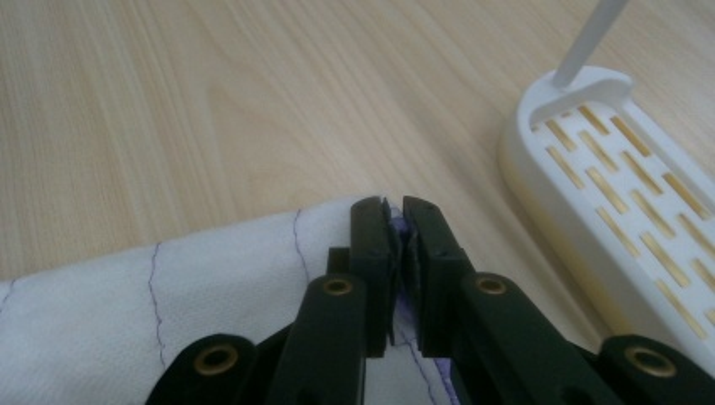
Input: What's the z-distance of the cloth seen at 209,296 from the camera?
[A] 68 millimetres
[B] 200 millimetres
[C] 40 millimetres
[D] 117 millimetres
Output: [D] 117 millimetres
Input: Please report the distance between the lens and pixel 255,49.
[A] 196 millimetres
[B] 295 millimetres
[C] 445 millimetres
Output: [A] 196 millimetres
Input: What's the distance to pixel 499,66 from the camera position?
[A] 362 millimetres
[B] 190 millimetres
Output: [B] 190 millimetres
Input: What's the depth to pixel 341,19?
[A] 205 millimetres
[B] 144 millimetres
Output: [A] 205 millimetres
